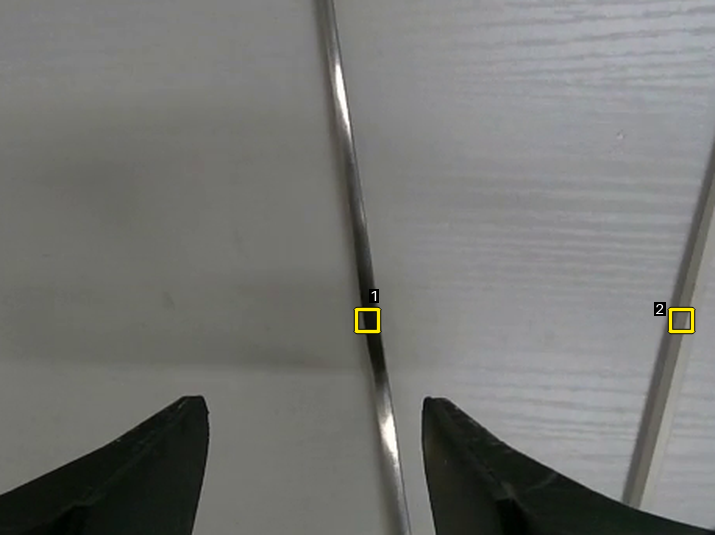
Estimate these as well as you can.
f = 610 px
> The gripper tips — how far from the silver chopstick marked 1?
0.033 m
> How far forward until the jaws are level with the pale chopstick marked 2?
0.025 m
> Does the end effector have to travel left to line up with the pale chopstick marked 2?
no
